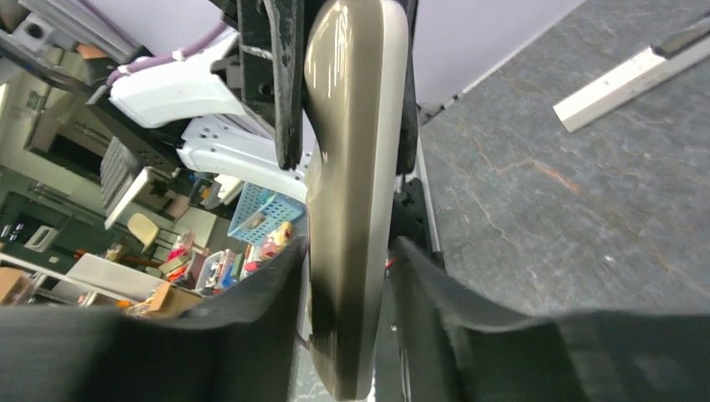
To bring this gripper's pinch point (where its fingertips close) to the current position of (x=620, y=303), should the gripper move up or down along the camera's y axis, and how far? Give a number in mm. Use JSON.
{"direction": "down", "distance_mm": 65}

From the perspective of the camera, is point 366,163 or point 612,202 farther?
point 612,202

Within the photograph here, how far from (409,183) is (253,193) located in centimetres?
57.3

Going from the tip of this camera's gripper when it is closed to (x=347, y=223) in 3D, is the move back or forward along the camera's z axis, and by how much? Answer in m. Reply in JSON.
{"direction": "back", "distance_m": 0.055}

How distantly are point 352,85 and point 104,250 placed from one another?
544.9cm

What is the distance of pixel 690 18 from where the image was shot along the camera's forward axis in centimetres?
37.2

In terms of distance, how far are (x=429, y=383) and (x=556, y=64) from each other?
0.53 meters

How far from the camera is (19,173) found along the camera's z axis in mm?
4238

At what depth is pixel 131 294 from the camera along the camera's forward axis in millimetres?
3242

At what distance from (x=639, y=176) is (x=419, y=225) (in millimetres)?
244

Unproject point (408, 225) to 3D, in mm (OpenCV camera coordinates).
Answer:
(73, 31, 480)

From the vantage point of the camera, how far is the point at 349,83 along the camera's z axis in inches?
3.08

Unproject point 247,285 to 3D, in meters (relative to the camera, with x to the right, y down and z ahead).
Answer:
(-0.027, 0.021, 0.094)

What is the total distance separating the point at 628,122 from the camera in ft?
1.19

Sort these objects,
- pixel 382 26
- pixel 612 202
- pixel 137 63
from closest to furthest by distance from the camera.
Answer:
pixel 382 26, pixel 612 202, pixel 137 63

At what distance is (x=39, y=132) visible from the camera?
447.2 centimetres

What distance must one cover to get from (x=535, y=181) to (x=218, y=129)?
0.37m

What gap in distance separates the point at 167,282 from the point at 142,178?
268.0 centimetres

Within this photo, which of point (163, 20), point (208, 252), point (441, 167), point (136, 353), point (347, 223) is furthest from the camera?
point (208, 252)

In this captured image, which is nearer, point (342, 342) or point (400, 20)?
point (400, 20)

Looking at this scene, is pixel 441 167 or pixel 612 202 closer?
pixel 612 202

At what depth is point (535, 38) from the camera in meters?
0.54

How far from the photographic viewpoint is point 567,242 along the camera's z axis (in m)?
0.35

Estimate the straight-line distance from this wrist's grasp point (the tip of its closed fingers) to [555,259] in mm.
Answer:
281

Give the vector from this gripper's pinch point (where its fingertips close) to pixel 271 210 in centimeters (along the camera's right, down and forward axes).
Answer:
(-18.4, 0.2, 67.6)

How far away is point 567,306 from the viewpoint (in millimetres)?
316

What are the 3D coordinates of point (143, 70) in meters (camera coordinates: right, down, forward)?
(-0.204, -0.128, 0.350)
